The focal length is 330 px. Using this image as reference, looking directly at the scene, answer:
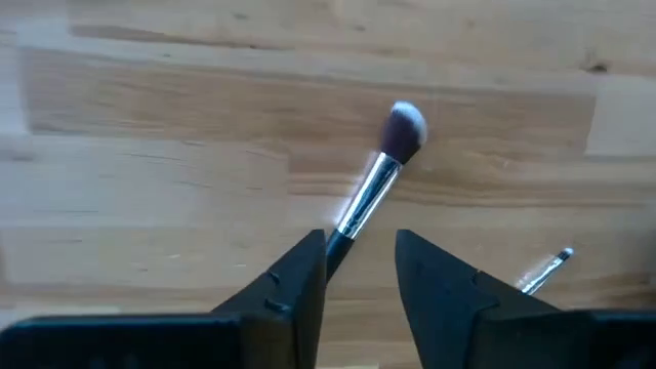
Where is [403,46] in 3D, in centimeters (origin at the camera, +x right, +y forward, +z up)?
(3.4, 16.7, 6.9)

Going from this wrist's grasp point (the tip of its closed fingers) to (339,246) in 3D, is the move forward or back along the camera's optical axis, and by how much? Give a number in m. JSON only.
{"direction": "forward", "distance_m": 0.067}

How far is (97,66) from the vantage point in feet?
0.489

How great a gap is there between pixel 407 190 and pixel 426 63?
0.221 ft

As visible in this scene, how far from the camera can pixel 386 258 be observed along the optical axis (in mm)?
189

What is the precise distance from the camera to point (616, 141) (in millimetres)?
196

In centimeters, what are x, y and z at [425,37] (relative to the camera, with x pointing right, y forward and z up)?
(4.6, 16.8, 7.4)

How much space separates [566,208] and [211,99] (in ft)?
0.694

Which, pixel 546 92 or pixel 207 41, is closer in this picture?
pixel 207 41

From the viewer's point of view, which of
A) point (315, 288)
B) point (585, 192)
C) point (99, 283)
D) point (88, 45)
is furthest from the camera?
point (585, 192)

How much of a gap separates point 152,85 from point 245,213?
7.5cm

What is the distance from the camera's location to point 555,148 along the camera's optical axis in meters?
0.191

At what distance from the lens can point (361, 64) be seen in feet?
0.544

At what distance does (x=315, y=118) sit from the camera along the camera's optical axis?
16.8 centimetres

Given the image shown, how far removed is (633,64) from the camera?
0.188 m

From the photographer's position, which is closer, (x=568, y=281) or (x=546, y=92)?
(x=546, y=92)

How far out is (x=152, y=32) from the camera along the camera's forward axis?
150mm

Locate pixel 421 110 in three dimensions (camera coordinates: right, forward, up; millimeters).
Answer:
(46, 175, 39)

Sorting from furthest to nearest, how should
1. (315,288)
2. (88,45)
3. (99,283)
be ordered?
(99,283) > (88,45) > (315,288)

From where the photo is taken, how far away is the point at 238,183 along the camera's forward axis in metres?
0.169

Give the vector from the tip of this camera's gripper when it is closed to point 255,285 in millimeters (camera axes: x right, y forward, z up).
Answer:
(-27, -41, -2)

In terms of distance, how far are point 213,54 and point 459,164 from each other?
0.455ft

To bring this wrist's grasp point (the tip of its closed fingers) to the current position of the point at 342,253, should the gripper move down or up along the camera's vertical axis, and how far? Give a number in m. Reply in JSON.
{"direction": "down", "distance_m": 0.019}

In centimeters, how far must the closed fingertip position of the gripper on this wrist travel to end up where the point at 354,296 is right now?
9.4

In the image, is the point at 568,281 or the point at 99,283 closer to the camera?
the point at 99,283

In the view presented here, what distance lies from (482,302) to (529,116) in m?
0.159

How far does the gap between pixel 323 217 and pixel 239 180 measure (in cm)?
4.8
